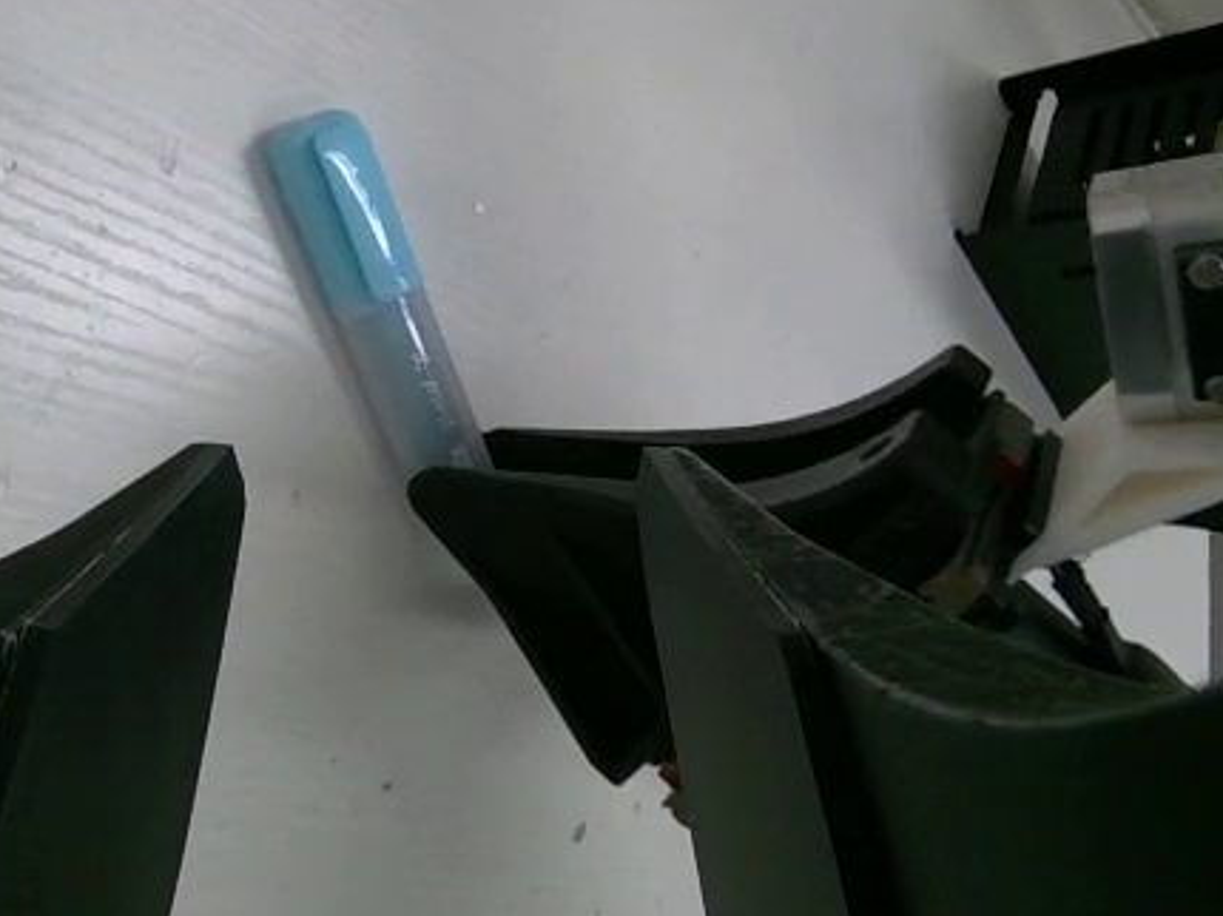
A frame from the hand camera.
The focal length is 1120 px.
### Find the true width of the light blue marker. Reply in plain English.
The light blue marker has a width of 2.2 cm.

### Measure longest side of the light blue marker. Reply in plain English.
Judging from the image, the light blue marker is about 8.8 cm long.

